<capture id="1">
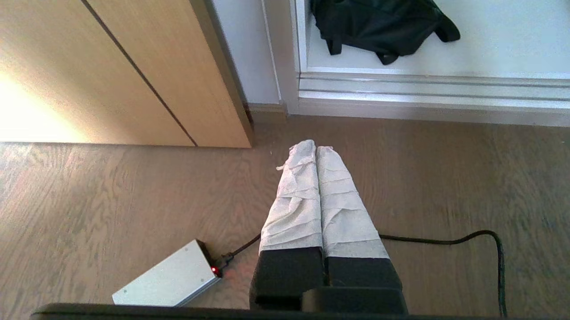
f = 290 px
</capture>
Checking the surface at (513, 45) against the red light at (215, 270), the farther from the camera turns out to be the surface at (513, 45).
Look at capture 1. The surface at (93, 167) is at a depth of 0.835 m.
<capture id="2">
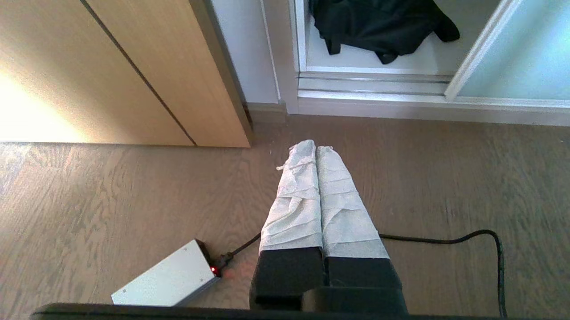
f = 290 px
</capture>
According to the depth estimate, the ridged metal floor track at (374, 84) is 0.808 m from the camera.
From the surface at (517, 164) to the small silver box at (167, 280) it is 0.915 m.
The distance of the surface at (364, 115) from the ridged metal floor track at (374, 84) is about 0.090 m.
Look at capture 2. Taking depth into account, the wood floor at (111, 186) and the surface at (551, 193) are 1.153 m apart.
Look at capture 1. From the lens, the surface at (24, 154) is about 0.865 m away.
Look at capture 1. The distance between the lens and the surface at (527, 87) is 0.737 m.
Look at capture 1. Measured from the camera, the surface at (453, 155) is 0.775 m away.
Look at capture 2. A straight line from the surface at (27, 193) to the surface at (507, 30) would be 1.250 m long.
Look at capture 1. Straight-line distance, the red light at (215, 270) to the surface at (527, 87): 0.900 m.
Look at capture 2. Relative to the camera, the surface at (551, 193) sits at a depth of 0.712 m.
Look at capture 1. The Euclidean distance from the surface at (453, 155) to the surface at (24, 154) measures 1.250 m.
